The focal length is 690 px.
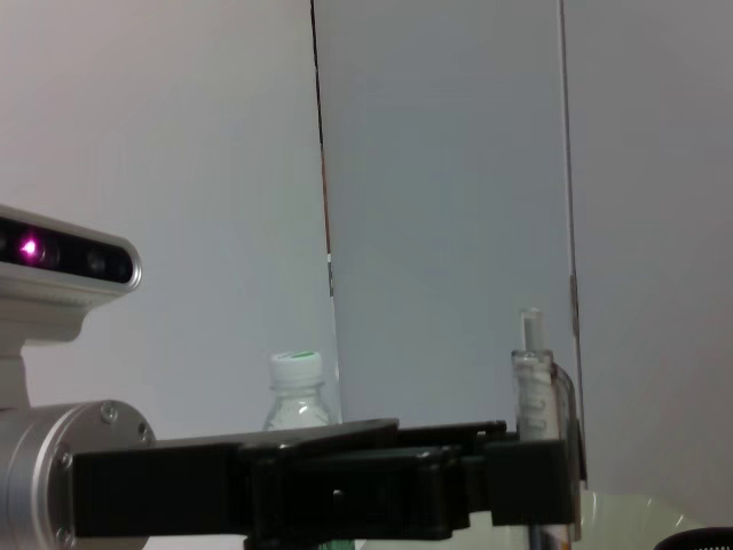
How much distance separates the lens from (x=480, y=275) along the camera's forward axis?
0.625 m

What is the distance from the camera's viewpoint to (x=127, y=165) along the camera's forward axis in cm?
74.4

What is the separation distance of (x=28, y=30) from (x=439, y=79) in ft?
1.346

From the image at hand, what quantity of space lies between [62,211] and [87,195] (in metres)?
0.030

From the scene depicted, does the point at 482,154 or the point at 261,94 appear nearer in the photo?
the point at 482,154

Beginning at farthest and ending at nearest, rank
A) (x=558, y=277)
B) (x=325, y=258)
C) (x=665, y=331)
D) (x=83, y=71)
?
(x=325, y=258) → (x=83, y=71) → (x=558, y=277) → (x=665, y=331)

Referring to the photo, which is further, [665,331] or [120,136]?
[120,136]

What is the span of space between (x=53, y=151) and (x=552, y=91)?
0.492m

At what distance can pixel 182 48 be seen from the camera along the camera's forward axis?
771mm

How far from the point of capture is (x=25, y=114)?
0.695m

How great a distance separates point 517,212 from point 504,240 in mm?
28

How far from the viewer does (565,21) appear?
523 millimetres

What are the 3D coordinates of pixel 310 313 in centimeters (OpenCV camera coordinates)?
(-7.8, 4.6, 86.0)

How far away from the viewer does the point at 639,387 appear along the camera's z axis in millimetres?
489

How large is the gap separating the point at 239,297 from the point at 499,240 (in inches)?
13.55

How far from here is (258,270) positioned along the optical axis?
82.2 centimetres

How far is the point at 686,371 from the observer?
0.457 metres

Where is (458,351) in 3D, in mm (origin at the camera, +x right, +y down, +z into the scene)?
(81, 71, 660)

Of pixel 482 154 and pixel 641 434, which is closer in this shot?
pixel 641 434

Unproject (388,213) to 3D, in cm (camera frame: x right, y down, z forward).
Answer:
(1.6, -6.8, 74.8)

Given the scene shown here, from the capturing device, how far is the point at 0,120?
684 millimetres

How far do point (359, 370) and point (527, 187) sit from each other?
0.355m

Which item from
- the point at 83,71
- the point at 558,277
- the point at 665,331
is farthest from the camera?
the point at 83,71
